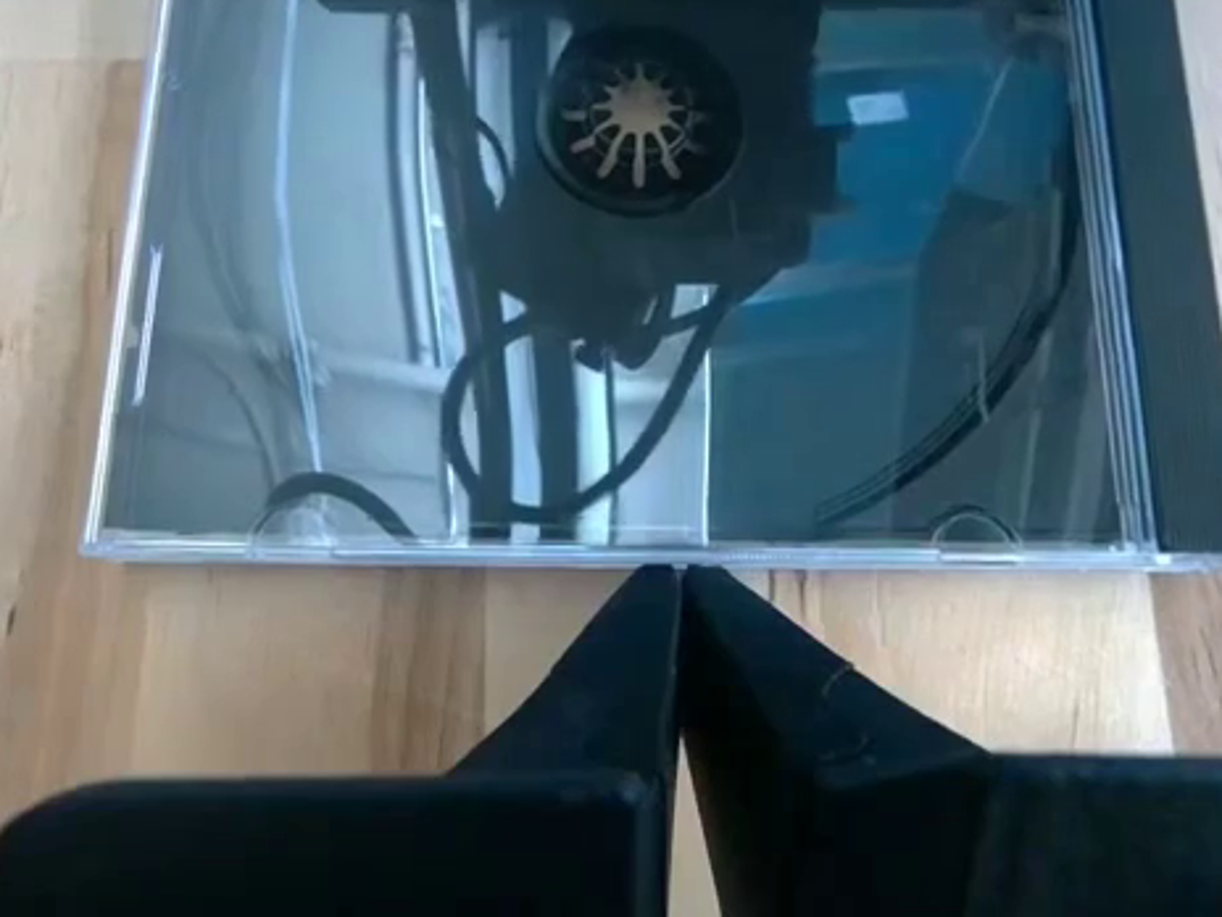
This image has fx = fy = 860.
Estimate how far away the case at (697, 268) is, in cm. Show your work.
True span ≈ 13.4 cm
Edges: (122, 268), (1207, 268)
Span in the image = 1207 - 122 = 1085 px
Distance from the camera = focal length * true span / span in the image = 860 * 13.4 / 1085 = 10.6 cm
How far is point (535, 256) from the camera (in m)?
0.106
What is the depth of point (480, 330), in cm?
10.4
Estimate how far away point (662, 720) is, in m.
0.066
